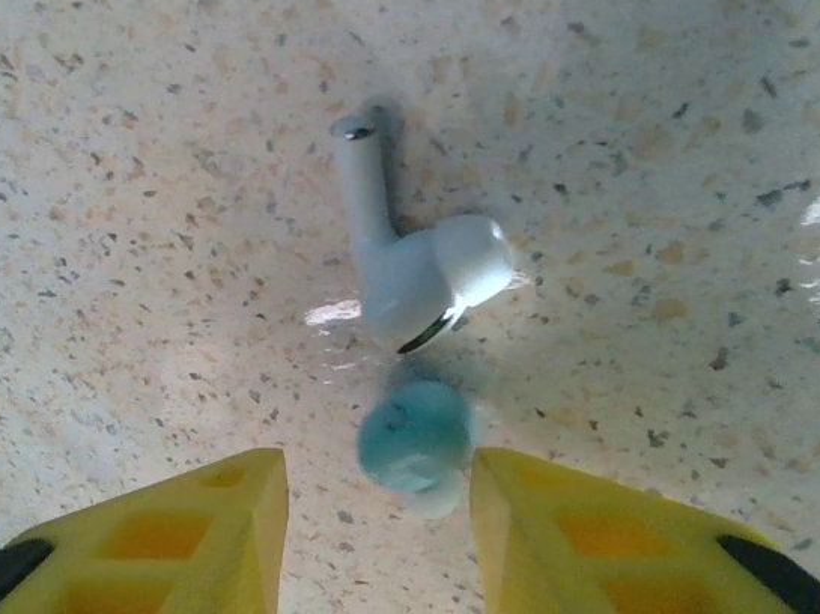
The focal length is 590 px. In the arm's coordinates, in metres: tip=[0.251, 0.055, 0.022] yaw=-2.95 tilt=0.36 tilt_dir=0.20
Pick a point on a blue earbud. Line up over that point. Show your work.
Blue earbud: at (413, 438)
Going straight down, the gripper lands at: (383, 466)
Gap right in the picture ≈ 0.004 m
Gap up in the picture ≈ 0.006 m
Picture right, in the arm's axes = (cos(yaw), sin(yaw)) = (cos(-2.95), sin(-2.95)) = (-0.982, -0.190)
Picture up, in the arm's axes = (-sin(yaw), cos(yaw)) = (0.190, -0.982)
Move = gap right × picture right + gap up × picture up = 0.004 × (-0.982, -0.190) + 0.006 × (0.190, -0.982) = (-0.003, -0.007) m
Target = tip + move = (0.251, 0.055) + (-0.003, -0.007) = (0.248, 0.048) m
Distance to move = √((-0.003)² + (-0.007)²) = 0.008 m
Already lined up (within 0.02 m)? 0.008 < 0.02, so yes
